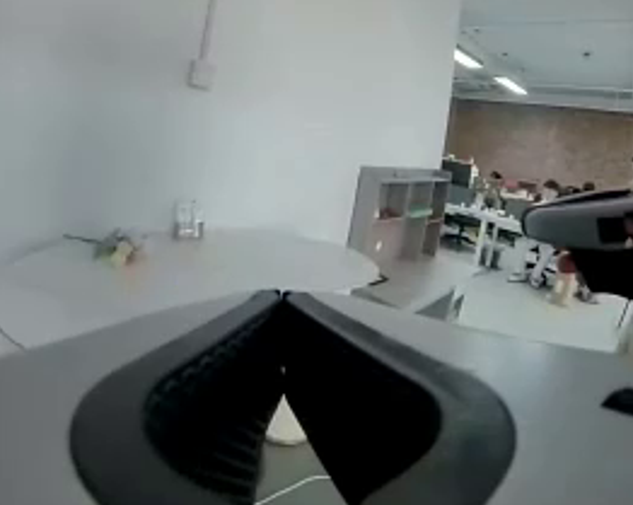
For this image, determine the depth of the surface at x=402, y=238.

8.1 ft

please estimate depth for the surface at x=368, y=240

6.7 ft

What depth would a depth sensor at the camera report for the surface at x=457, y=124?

16.3 ft

